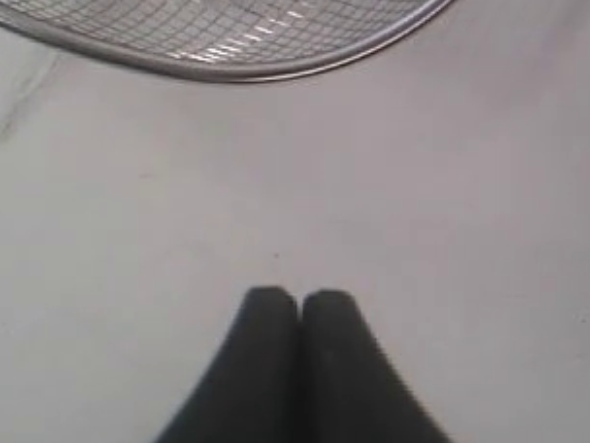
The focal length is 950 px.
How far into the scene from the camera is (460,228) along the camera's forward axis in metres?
0.341

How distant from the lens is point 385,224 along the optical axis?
342 mm

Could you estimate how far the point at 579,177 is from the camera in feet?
1.116

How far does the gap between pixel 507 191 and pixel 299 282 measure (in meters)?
0.080

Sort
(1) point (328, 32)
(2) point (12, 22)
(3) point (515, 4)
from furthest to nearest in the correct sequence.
(3) point (515, 4), (1) point (328, 32), (2) point (12, 22)

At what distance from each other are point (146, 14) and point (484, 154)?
5.19 inches

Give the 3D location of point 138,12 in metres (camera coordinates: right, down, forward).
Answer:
(-0.057, -0.076, 0.341)

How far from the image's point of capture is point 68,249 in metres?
0.343

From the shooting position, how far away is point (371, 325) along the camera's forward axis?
1.121ft

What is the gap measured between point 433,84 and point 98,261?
136 millimetres

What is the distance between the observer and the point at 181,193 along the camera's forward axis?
0.343 m

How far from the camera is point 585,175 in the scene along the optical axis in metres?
0.340

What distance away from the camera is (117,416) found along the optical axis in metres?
0.343

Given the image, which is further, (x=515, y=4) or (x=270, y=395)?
(x=515, y=4)

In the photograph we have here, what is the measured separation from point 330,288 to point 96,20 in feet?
0.421

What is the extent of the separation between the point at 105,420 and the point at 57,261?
57 millimetres

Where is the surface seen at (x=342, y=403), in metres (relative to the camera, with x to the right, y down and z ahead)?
(0.004, 0.017, 0.091)

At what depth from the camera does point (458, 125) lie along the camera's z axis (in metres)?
0.341

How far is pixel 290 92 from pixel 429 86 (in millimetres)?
50

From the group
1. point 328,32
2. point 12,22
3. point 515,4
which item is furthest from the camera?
point 515,4

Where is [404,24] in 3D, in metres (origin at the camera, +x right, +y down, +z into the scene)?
(0.033, -0.059, 0.280)

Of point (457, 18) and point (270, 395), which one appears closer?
point (270, 395)

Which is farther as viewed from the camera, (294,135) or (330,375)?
(294,135)
